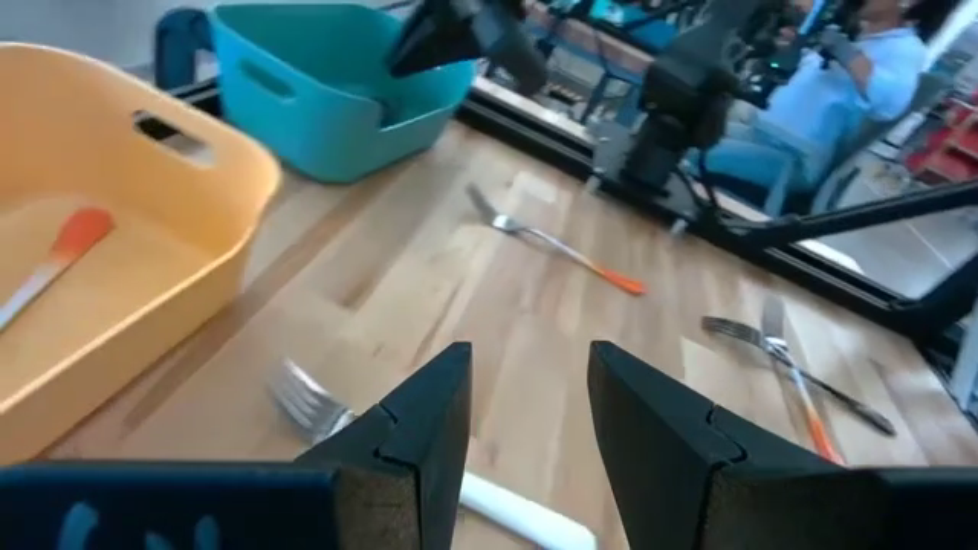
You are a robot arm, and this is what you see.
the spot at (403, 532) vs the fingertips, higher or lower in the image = Lower.
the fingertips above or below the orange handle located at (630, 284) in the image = Below.
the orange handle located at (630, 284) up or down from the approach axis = Down.
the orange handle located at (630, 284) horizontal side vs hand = Right.
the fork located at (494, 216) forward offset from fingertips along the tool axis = 32.6 centimeters.
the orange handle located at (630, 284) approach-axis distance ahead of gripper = 30.5 centimeters.
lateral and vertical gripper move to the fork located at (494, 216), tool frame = Left 1.0 centimeters and down 4.0 centimeters.
